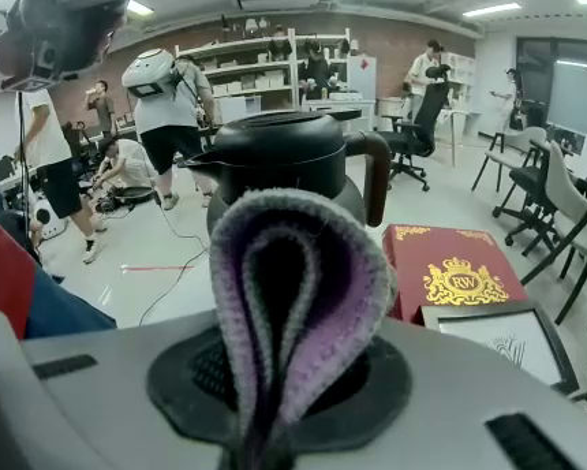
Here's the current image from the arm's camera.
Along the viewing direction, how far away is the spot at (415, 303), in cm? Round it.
21 centimetres
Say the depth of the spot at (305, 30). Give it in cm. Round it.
274 centimetres
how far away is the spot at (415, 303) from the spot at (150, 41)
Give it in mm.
5300 millimetres
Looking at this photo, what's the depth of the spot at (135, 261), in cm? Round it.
138 centimetres
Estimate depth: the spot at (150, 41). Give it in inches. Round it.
96 inches
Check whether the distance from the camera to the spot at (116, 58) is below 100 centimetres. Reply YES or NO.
NO
